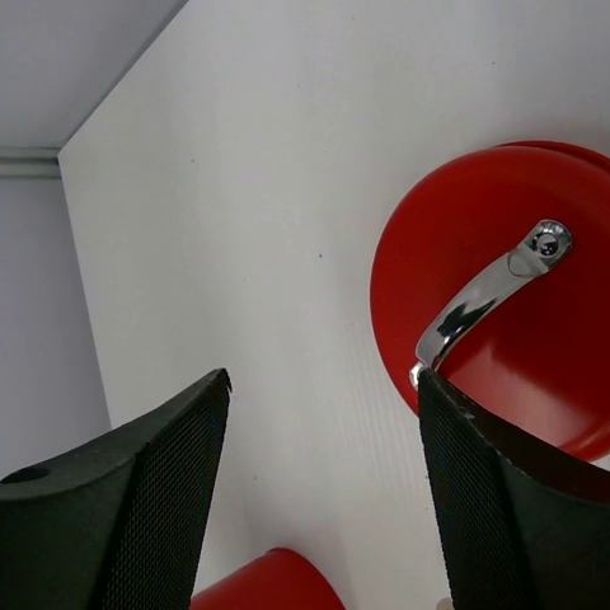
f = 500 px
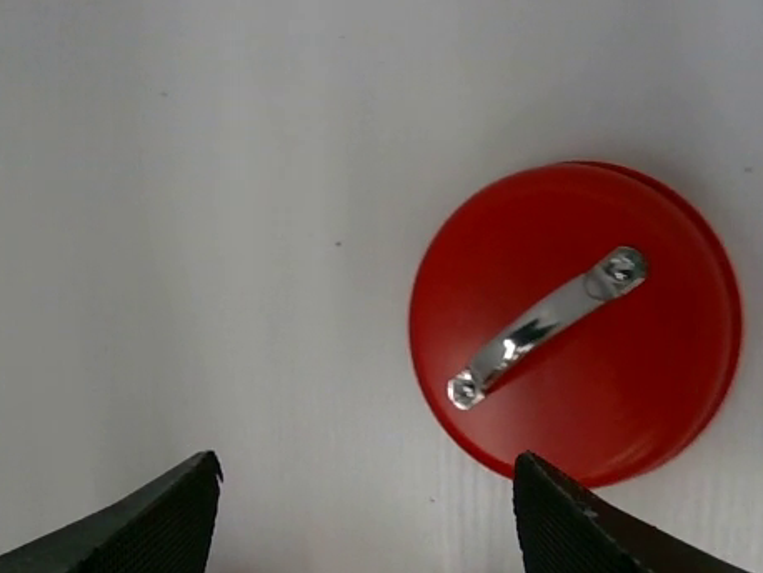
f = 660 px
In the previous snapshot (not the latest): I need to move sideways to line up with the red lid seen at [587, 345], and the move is 7cm to the right.
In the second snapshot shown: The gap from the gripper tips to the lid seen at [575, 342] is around 9cm.
